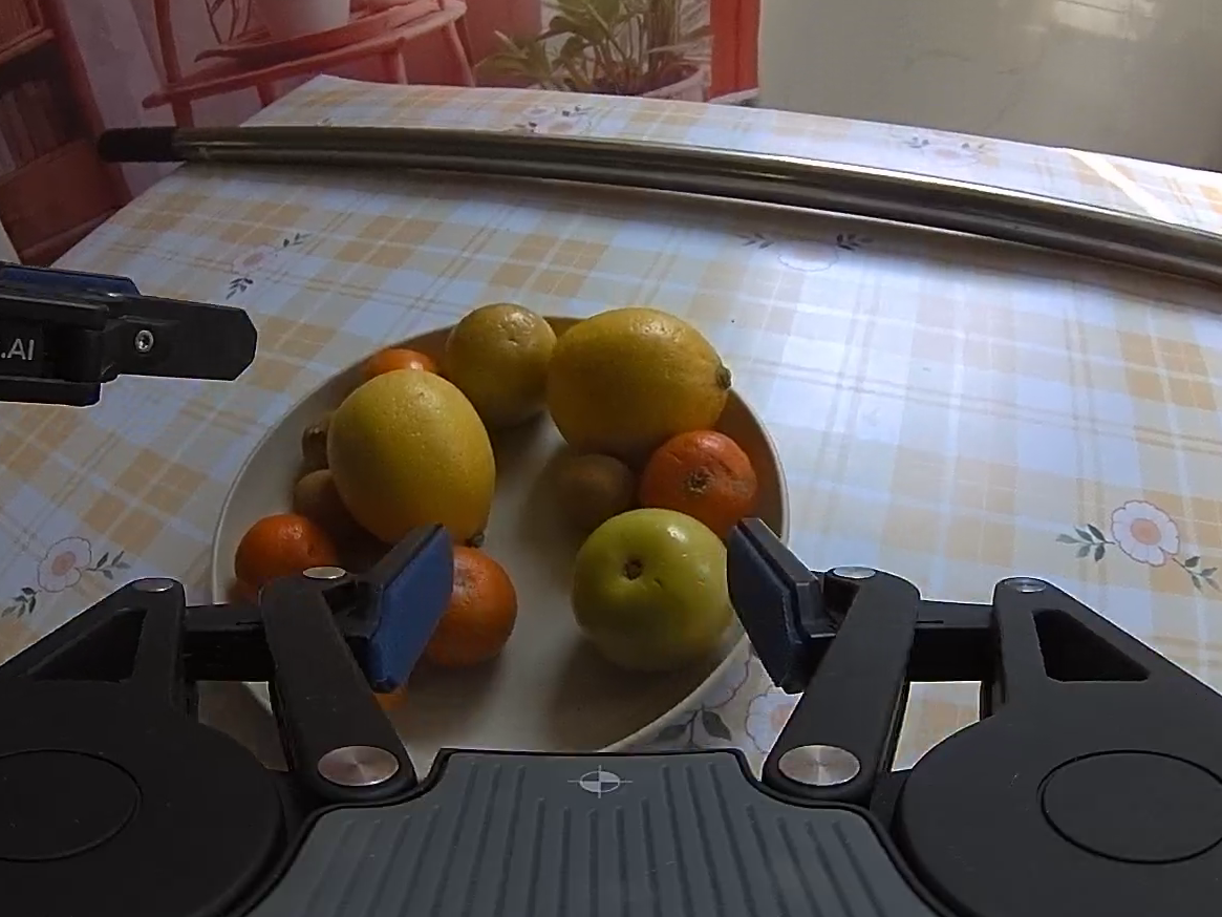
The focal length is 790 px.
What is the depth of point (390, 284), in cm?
41.3
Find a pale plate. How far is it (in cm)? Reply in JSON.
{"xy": [548, 696], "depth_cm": 22.2}
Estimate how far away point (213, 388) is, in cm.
35.9
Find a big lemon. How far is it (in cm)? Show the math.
Position in the image: (407, 441)
Opposite edges: (327, 457), (492, 455)
Span in pixels = √((492 − 327)² + (457 − 455)²) = 165 px
Actual span ≈ 5.5 cm
Depth = focal length × actual span / span in pixels = 790 × 5.5 / 165 = 26.3 cm
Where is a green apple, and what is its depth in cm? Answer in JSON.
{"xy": [652, 606], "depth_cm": 20.3}
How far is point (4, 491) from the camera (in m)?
0.314
